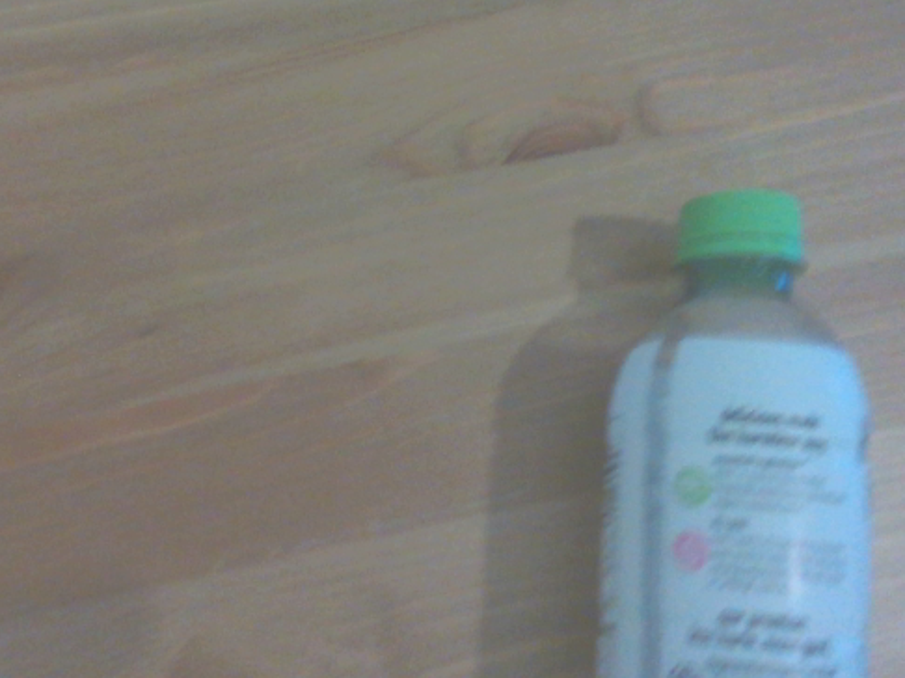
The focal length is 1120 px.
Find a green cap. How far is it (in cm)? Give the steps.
Position in the image: (729, 222)
Endpoints: (738, 190), (739, 254)
Apparent size = √((739 - 738)² + (254 - 190)²) = 64 px
True size ≈ 1.7 cm
Depth = focal length × true size / apparent size = 1120 × 1.7 / 64 = 29.8 cm
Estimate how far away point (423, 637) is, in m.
0.298
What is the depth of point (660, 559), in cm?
25.9
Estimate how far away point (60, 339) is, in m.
0.310
